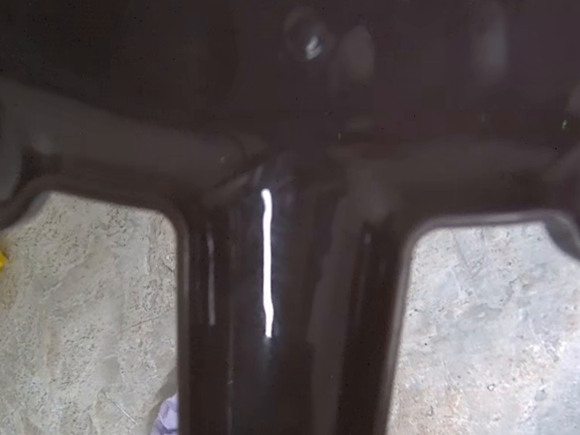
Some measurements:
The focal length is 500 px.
Tell me the distance between the camera and the spot at pixel 535,347.
[1] 53.5 centimeters [2] 86.4 centimeters [3] 20.6 centimeters [4] 33.2 centimeters
3
Tell me the distance between the camera and the spot at pixel 139,329.
[1] 44.9 centimeters [2] 148.1 centimeters [3] 81.5 centimeters [4] 24.7 centimeters
4
Tell me the distance between the camera and the spot at pixel 72,377.
[1] 26.2 centimeters [2] 7.7 centimeters [3] 48.3 centimeters [4] 14.2 centimeters
1
Tell me the distance between the camera and the spot at pixel 537,350.
[1] 20.5 centimeters [2] 41.4 centimeters
1
Tell me the distance between the camera and the spot at pixel 126,392.
[1] 25.4 centimeters [2] 98.5 centimeters [3] 50.1 centimeters
1
